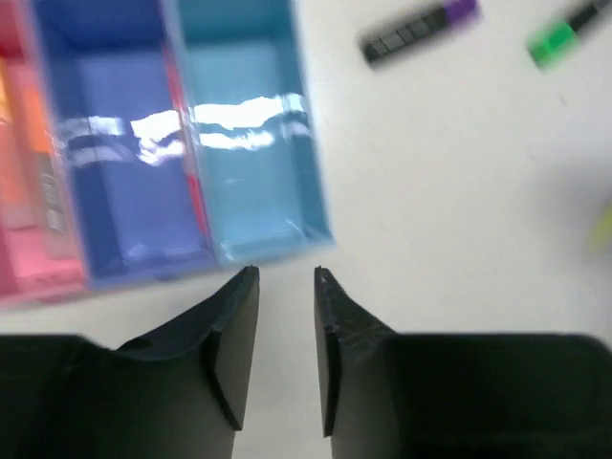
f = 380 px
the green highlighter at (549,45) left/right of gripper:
Right
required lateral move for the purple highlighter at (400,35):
Right
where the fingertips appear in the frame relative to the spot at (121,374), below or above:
Above
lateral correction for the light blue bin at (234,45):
Left
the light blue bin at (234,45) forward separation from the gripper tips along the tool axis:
21 cm
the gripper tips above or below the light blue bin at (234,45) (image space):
Below
